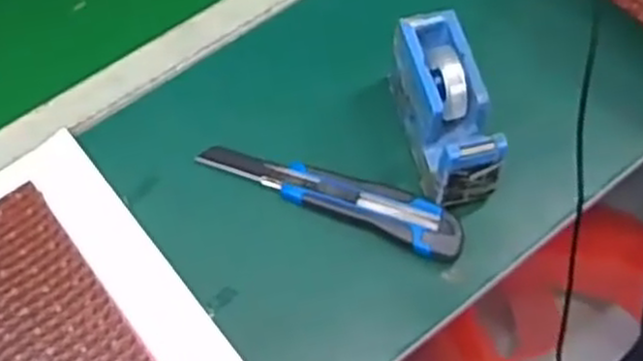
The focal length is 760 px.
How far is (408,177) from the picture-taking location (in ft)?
1.952

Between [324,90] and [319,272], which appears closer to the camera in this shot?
[319,272]

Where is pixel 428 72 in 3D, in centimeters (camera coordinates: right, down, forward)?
(7.9, -8.0, 56.2)

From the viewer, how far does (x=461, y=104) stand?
55.8cm

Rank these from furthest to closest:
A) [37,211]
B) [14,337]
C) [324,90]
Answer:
1. [324,90]
2. [37,211]
3. [14,337]

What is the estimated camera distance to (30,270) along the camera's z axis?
543 mm

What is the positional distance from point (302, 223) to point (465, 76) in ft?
0.533

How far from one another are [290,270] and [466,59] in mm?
202

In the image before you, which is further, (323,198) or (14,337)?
(323,198)

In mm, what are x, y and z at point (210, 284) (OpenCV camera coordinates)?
(-82, 77, 560)

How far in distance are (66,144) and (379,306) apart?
27.9cm

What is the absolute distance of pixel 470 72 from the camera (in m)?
0.551

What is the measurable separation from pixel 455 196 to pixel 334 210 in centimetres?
9.2

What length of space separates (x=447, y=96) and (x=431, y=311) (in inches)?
6.22

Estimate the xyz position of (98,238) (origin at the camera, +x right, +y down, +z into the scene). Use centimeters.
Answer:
(-16.8, 4.4, 56.7)

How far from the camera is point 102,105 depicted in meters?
0.629

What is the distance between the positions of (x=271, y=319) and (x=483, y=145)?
197mm

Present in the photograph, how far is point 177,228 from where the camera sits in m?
0.577

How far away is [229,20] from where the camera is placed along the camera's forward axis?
2.191 feet

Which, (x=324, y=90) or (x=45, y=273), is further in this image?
(x=324, y=90)

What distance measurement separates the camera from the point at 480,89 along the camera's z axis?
0.549 m

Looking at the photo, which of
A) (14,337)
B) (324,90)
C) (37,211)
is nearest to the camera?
(14,337)

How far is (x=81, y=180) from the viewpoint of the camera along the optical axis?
58.9 centimetres
